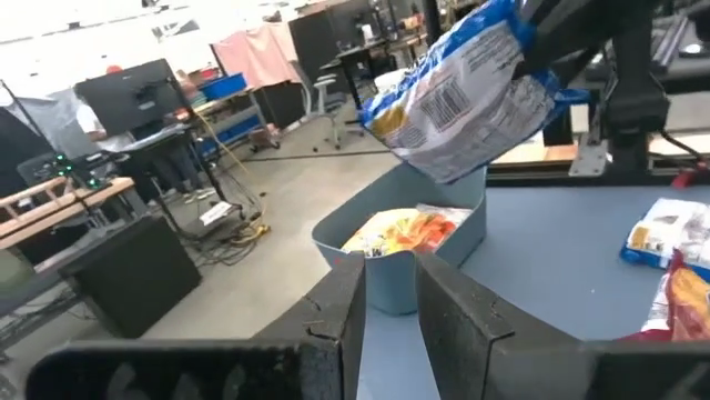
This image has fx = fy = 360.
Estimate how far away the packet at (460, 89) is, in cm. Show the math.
Actual span ≈ 9.2 cm
Opposite edges: (428, 49), (507, 149)
Span in pixels = sqrt((507 - 428)^2 + (149 - 49)^2) = 127 px
Distance = focal length * actual span / span in pixels = 360 * 9.2 / 127 = 26.1 cm
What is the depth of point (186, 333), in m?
2.11
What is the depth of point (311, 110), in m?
4.27
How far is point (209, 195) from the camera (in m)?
3.82
